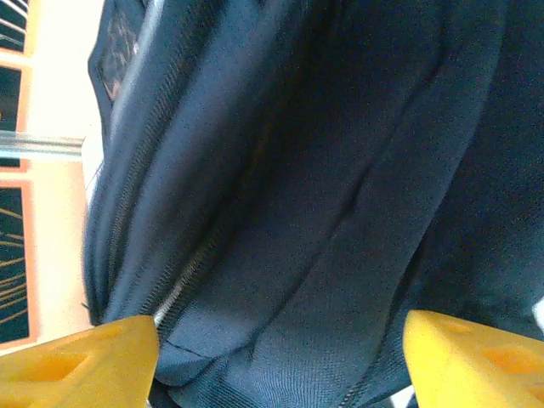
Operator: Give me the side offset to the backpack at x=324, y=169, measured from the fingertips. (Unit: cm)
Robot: Right 1.4 centimeters
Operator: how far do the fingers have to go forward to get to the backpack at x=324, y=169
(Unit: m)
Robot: 0.027 meters
